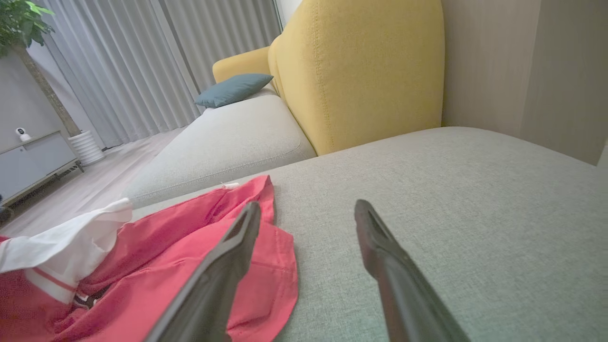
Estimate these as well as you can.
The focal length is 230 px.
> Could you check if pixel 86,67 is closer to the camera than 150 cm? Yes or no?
no
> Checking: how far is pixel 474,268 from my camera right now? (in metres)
0.175 m or so.
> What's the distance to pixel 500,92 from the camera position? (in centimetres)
Pixel 500,92 sits about 42.4 cm away.
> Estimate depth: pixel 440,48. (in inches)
Somewhere near 19.0 in.
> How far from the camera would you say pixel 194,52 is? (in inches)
It's about 123.6 in away.
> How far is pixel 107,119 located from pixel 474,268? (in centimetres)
The distance is about 447.1 cm.
